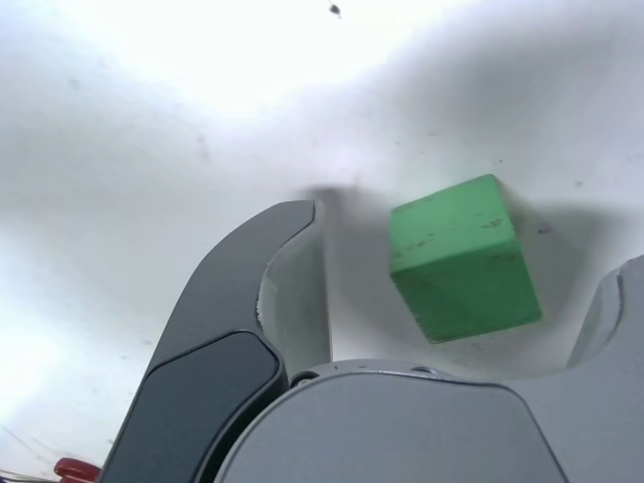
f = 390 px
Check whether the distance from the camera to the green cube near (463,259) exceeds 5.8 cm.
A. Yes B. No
A
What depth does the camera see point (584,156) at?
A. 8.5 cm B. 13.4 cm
B
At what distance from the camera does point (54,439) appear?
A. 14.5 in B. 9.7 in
A
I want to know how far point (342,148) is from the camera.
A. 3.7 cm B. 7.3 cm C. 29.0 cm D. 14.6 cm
D
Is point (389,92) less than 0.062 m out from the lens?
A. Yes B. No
B
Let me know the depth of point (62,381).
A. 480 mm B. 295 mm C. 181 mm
B
